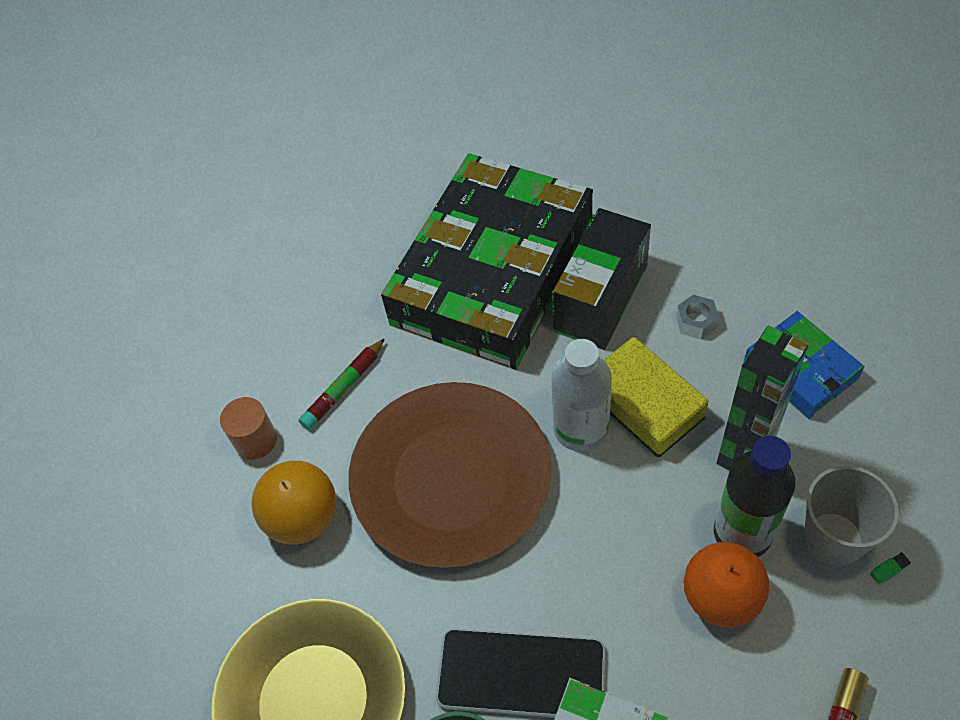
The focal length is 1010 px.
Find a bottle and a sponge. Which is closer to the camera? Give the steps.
Bottle: pixel (756, 496), depth ≈ 82.9 cm
Sponge: pixel (652, 398), depth ≈ 98.7 cm
Comparison: 82.9 < 98.7
Closer to the camera: bottle
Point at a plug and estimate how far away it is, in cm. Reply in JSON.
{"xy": [890, 568], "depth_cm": 90.6}
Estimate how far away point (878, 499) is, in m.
0.891
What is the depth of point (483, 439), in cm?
101.5
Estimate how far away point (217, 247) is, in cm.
118.2
